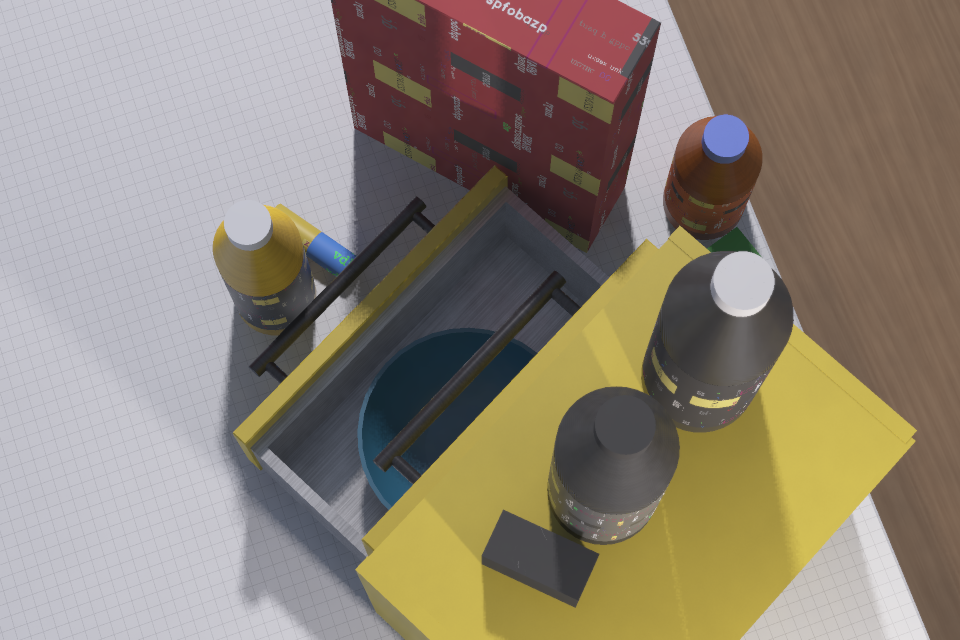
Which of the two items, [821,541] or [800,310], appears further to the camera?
[800,310]

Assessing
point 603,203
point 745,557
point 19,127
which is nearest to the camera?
point 745,557

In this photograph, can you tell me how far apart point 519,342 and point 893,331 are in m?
0.825

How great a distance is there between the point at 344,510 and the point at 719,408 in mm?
361

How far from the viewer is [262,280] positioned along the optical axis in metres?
1.267

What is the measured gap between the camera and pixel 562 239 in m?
1.317

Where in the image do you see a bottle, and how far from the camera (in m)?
(263, 266), 1.257 m

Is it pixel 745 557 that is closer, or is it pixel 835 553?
pixel 745 557

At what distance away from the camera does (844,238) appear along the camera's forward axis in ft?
6.782

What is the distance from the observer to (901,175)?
2085 millimetres

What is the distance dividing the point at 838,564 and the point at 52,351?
577 mm

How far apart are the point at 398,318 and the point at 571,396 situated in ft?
0.677

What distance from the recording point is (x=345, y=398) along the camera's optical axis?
4.473ft

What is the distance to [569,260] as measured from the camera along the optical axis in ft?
4.329

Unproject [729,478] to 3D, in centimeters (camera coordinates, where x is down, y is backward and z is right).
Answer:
(9.3, -113.5, 14.7)

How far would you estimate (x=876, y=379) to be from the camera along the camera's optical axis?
2028 mm

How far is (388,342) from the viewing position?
1345 millimetres

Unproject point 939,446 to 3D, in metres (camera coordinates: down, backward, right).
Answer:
(0.131, -2.009, 0.477)
